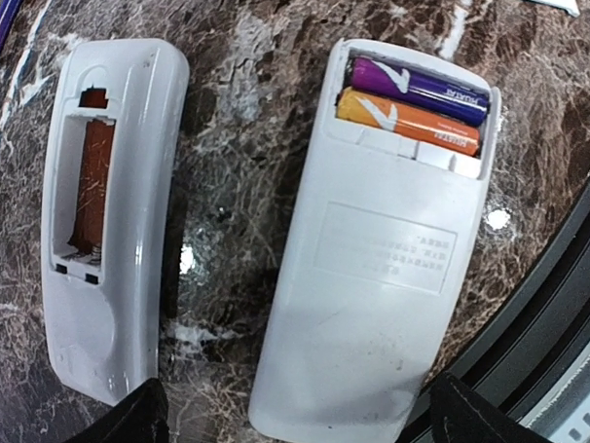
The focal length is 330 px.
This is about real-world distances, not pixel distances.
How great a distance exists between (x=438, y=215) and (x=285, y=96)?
0.193 ft

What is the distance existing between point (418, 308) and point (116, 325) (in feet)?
0.302

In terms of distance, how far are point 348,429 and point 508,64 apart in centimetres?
13.9

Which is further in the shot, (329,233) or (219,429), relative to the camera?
(219,429)

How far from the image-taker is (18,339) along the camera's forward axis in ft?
0.395

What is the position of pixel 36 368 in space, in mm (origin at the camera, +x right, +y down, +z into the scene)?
(-130, 74, 122)

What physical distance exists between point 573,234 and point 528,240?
0.082 feet

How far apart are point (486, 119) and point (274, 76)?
0.068m

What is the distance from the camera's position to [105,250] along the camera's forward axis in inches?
3.48

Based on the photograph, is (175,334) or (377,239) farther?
(175,334)

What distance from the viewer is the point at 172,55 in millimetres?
87

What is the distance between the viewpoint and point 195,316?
0.367 ft

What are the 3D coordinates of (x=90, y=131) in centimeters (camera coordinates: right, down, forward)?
(-7.0, -3.1, 9.7)

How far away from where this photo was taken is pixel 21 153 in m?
0.109

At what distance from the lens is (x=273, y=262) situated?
108 mm

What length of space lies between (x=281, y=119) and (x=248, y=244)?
1.64 inches

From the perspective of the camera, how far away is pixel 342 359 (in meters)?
0.091

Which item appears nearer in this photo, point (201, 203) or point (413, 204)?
point (413, 204)

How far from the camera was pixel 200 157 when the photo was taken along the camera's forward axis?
0.105 meters

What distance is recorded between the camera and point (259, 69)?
0.101 metres

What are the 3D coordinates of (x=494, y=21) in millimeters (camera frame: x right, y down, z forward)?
(74, -74, 93)
